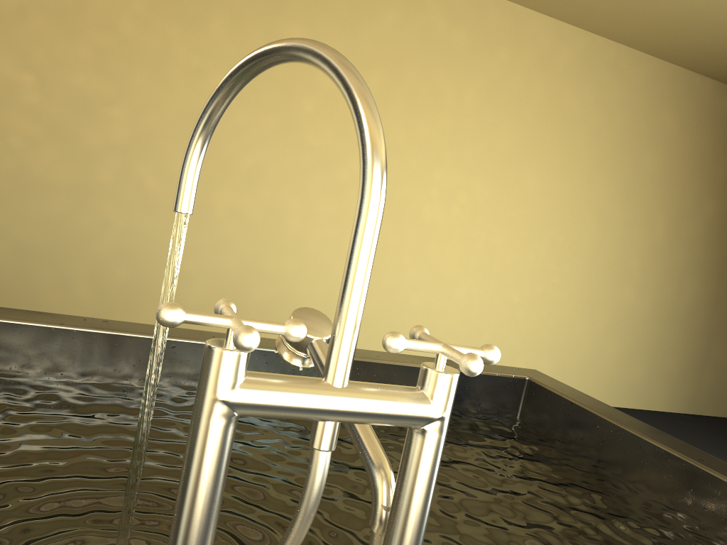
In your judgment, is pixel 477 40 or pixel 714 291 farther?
pixel 714 291

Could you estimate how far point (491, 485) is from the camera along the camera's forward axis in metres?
1.18

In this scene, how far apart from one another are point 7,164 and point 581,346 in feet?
13.1

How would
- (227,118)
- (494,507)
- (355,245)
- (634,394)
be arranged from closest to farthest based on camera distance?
(355,245), (494,507), (227,118), (634,394)

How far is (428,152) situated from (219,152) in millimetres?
1339

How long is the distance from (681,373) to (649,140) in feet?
6.41

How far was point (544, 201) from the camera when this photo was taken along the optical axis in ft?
14.7

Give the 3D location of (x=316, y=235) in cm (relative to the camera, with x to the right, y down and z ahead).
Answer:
(-29, -17, 390)

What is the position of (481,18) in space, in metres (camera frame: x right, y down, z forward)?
(0.77, -1.59, 4.10)

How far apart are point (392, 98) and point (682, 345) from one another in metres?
3.21

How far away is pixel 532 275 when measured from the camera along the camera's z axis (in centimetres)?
453

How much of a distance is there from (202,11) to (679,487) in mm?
3278

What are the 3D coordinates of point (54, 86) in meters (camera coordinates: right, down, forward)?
(-1.61, -0.92, 3.28)

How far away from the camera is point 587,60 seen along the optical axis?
444cm

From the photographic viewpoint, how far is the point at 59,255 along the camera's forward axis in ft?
11.1

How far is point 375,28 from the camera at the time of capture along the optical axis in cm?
385

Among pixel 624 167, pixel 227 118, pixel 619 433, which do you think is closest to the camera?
pixel 619 433

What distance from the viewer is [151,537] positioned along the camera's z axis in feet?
2.53

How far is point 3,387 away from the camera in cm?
116

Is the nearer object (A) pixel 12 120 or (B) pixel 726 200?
(A) pixel 12 120

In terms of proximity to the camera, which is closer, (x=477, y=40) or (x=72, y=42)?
(x=72, y=42)

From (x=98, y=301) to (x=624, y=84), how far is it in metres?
3.85

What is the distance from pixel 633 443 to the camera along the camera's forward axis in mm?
1321
